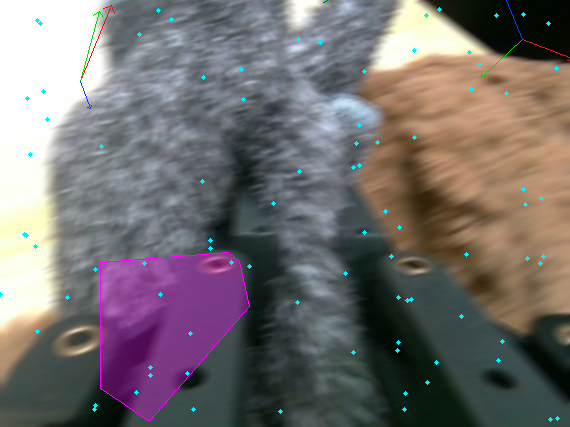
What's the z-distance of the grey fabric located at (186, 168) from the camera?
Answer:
Around 96 millimetres
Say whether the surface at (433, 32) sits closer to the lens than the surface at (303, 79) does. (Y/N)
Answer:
N
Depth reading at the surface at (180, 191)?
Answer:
Around 95 millimetres
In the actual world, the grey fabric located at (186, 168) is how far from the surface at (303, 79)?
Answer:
Around 39 millimetres
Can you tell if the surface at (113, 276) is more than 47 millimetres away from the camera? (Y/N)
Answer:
Y
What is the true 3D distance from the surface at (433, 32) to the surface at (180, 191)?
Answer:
Around 442 millimetres
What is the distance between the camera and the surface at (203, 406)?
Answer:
Around 46 millimetres
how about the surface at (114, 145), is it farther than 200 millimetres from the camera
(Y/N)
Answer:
N
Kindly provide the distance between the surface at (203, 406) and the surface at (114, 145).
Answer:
Around 74 millimetres
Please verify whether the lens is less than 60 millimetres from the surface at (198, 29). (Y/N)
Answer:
N
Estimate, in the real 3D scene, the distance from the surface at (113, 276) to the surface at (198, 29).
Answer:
Around 72 millimetres
